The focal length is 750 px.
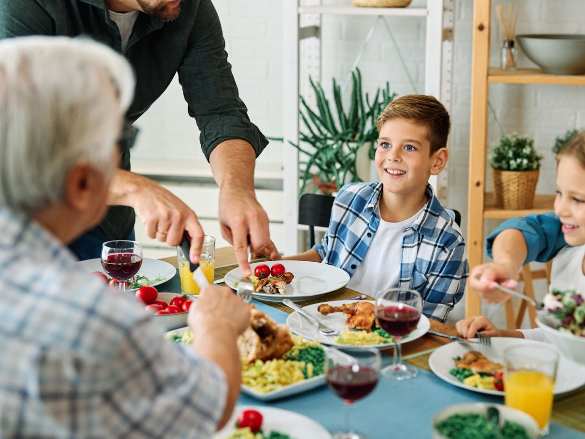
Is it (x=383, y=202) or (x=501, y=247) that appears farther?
(x=383, y=202)

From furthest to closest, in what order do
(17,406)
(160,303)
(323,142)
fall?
(323,142), (160,303), (17,406)

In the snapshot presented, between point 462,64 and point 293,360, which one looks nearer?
point 293,360

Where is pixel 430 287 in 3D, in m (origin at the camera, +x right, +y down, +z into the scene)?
(0.40, 0.20, 2.17)

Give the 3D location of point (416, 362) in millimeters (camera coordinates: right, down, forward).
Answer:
(252, 292, 1514)

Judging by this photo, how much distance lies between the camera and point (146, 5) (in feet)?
6.76

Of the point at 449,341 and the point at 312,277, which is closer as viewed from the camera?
the point at 449,341

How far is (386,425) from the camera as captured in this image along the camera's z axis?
1254mm

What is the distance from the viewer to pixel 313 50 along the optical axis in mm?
3675

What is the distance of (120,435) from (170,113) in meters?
3.61

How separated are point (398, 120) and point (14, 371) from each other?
5.66ft

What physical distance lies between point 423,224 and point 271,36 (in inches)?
83.6

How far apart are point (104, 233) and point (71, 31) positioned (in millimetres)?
642

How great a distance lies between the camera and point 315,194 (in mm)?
2771

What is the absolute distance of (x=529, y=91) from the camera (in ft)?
11.5

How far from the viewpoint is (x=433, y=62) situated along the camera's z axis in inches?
123

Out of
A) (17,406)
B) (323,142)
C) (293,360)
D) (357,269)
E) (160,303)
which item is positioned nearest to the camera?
(17,406)

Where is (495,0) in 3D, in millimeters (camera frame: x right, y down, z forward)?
(931, -1003, 3387)

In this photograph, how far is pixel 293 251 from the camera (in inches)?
139

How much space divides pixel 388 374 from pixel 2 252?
32.8 inches

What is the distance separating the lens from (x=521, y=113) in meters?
3.53

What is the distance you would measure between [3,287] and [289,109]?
2.66 metres

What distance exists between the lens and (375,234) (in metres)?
2.35
